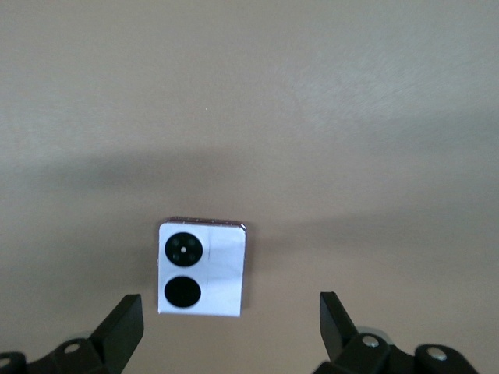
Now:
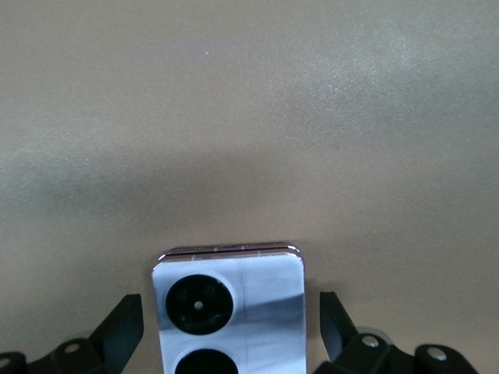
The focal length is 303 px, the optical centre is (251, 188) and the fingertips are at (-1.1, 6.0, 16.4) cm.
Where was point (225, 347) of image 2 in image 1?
[195, 276]
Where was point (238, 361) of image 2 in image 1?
[201, 286]
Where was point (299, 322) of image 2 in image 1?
[239, 267]
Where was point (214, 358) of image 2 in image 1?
[188, 282]
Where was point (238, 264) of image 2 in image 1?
[208, 229]
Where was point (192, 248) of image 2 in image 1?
[183, 217]
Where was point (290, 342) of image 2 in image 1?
[233, 278]
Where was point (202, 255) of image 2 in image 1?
[189, 222]
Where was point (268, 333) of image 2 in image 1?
[221, 271]
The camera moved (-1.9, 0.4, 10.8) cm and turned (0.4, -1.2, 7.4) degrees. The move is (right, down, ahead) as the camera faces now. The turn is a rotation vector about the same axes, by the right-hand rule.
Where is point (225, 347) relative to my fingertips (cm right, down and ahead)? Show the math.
Match in image 1: (195, 276)
Lens distortion: small
Corrected for the turn = (195, 276) rotated by (-0.4, 1.2, -7.4) degrees = (213, 284)
Disparity in y = 284 − 347 = -63 px
Pixels from centre = 284 − 188 = 96 px
Depth = (focal length × move down − pixels from centre × move ahead) ÷ disparity = (303 × 0.4 − 96 × 10.8) ÷ (-63) = (121.2 − 1036.8) ÷ (-63) = -915.6 ÷ (-63) = 14.5 cm
Right of the camera = (x − centre x) × depth ÷ focal length = (225 − 251) × 14.5 ÷ 303 = -1.2 cm
Down from the camera = (y − centre y) × depth ÷ focal length = (347 − 188) × 14.5 ÷ 303 = 7.6 cm
From the fingertips = (right, down, depth) − fingertips = (-1.2, 7.6, 14.5) − (-1.1, 6.0, 16.4) = (-0.1, 1.6, -1.9) cm
If I closed now, would that point be between the fingertips? maybe
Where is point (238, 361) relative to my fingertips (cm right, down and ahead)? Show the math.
Match in image 1: (201, 286)
Lens distortion: small
Corrected for the turn = (201, 286) rotated by (-0.4, 1.2, -7.4) degrees = (221, 293)
Disparity in y = 293 − 361 = -68 px
Pixels from centre = 293 − 188 = 105 px
Depth = (focal length × move down − pixels from centre × move ahead) ÷ disparity = (303 × 0.4 − 105 × 10.8) ÷ (-68) = (121.2 − 1134) ÷ (-68) = -1012.8 ÷ (-68) = 14.9 cm
Right of the camera = (x − centre x) × depth ÷ focal length = (238 − 251) × 14.9 ÷ 303 = -0.6 cm
Down from the camera = (y − centre y) × depth ÷ focal length = (361 − 188) × 14.9 ÷ 303 = 8.5 cm
From the fingertips = (right, down, depth) − fingertips = (-0.6, 8.5, 14.9) − (-1.1, 6.0, 16.4) = (0.5, 2.5, -1.5) cm
If I closed now, would that point be between the fingertips? no
